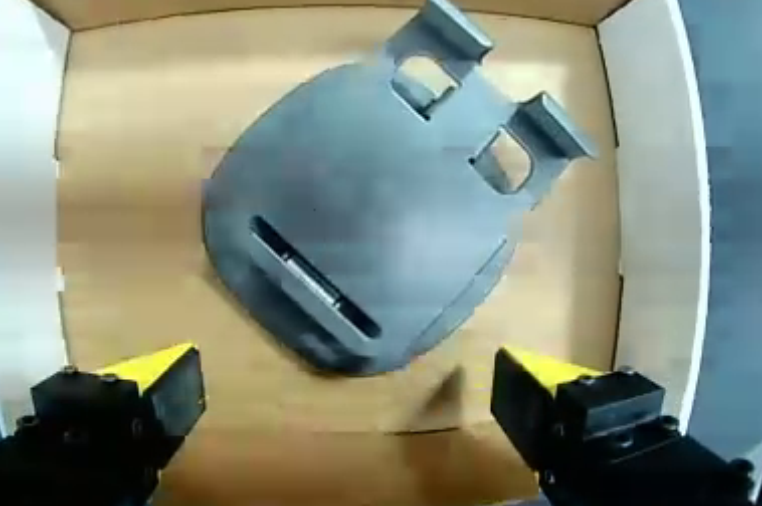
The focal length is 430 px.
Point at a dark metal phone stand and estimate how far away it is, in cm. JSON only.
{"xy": [366, 221], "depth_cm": 9.7}
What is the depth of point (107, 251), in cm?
11.3
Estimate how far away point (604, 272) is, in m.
0.119
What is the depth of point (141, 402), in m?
0.071
